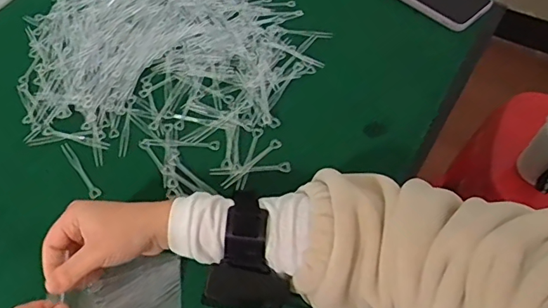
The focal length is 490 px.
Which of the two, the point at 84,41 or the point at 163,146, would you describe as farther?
the point at 84,41

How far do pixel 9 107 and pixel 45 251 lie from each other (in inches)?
9.71

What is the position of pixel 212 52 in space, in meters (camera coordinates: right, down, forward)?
(-0.079, -0.129, 0.616)

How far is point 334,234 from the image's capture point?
16.02 inches

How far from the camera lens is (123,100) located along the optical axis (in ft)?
1.91

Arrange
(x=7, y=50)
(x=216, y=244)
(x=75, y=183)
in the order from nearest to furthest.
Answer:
(x=216, y=244) < (x=75, y=183) < (x=7, y=50)

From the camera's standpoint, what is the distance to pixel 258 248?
1.397 feet

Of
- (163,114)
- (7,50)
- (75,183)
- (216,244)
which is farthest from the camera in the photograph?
(7,50)

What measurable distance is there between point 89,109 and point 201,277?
252 millimetres

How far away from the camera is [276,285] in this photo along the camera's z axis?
427 mm

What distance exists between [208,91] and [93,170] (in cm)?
16.4

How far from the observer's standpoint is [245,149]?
547mm

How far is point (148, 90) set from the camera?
59.2 centimetres

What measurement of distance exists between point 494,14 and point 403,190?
0.36 m

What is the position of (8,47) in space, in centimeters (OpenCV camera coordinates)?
(-36.2, -14.5, 63.5)

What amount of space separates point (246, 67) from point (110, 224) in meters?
0.27

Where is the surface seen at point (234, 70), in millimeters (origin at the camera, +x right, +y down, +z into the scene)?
(-50, -104, 603)

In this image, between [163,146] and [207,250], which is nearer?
[207,250]

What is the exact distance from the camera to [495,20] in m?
0.66

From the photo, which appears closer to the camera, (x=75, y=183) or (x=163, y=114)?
(x=75, y=183)

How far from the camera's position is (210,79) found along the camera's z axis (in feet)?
1.95

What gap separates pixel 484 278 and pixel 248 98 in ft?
1.10

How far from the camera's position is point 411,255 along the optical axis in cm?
37.5
